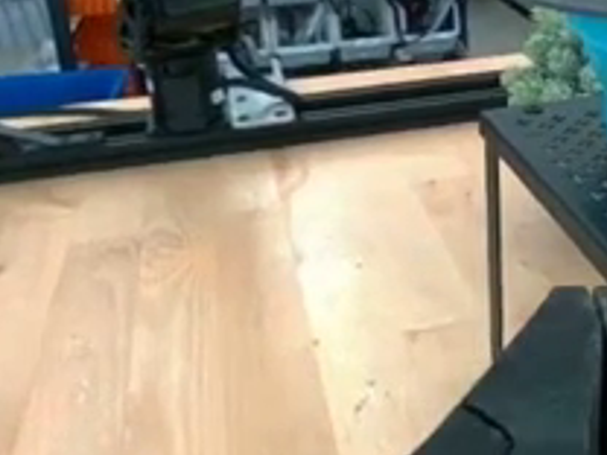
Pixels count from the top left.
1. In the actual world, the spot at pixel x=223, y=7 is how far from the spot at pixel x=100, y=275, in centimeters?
They're about 23.7 cm apart.
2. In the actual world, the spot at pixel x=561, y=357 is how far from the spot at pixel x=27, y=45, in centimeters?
They're about 295.7 cm apart.
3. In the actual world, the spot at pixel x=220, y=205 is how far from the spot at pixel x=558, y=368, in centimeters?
They're about 62.2 cm apart.
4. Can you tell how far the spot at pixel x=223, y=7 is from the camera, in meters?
Maybe 0.735 m.
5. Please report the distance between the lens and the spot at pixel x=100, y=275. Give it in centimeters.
The depth is 61.8 cm.
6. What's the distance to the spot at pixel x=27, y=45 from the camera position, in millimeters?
I'd say 2879 mm.
